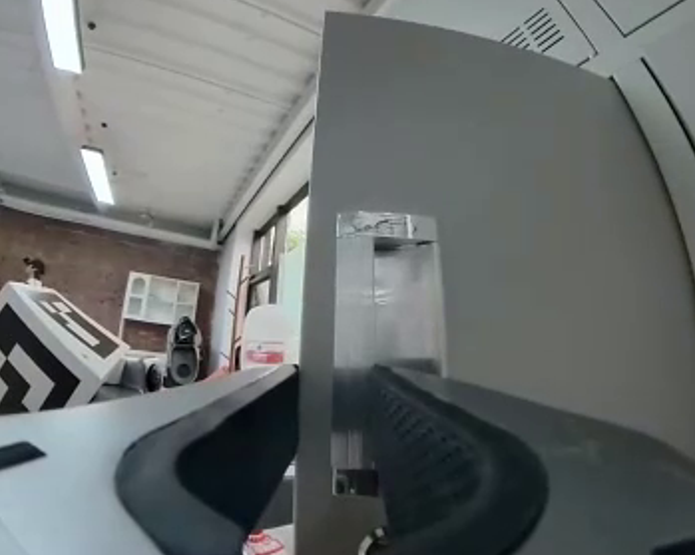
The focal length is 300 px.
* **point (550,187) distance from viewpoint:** 12 centimetres.
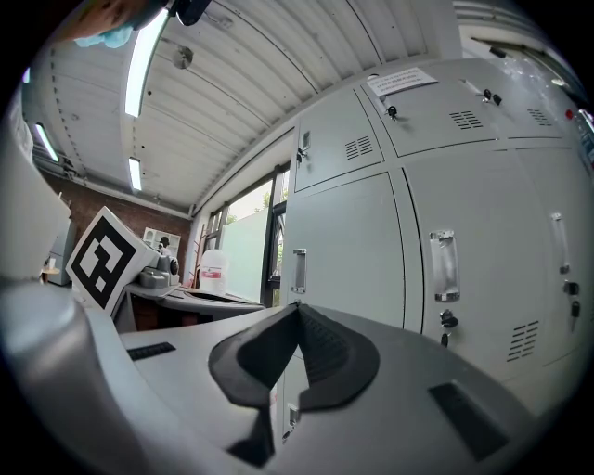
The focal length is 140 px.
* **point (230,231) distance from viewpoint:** 245 centimetres.
